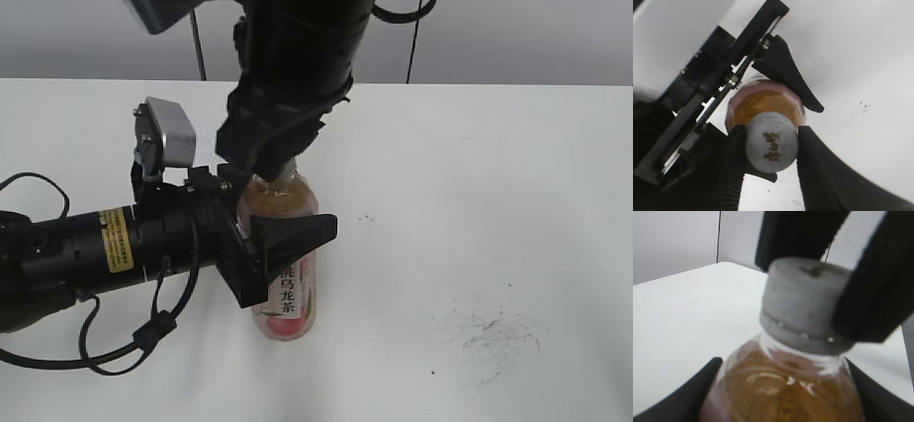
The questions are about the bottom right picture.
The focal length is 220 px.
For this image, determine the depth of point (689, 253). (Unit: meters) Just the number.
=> 0.711
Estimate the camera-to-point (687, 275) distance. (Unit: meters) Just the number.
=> 0.603
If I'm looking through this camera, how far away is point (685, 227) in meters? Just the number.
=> 0.665
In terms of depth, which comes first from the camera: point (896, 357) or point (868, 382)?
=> point (868, 382)
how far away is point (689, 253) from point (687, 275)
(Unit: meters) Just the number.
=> 0.146
